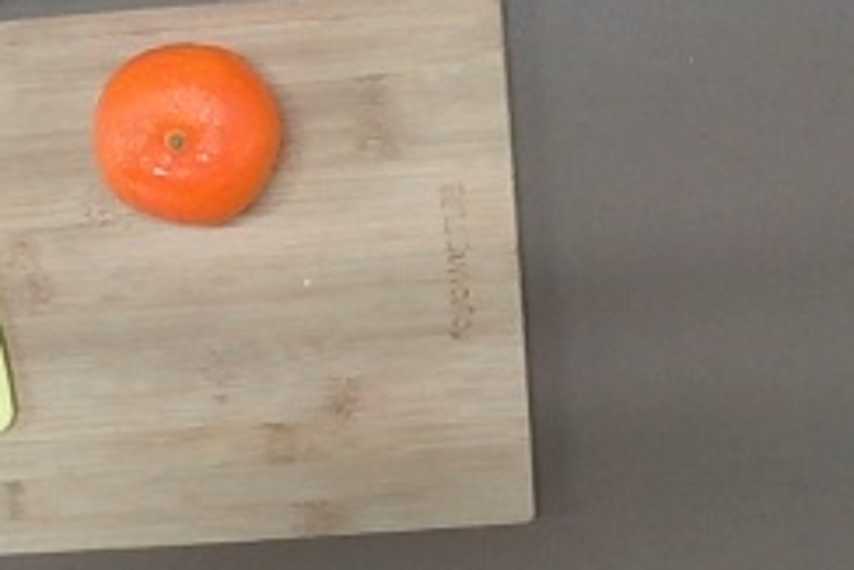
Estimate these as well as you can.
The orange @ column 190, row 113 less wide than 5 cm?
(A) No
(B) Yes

(A) No

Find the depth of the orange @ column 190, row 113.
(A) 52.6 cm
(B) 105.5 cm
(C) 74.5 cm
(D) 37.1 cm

(A) 52.6 cm

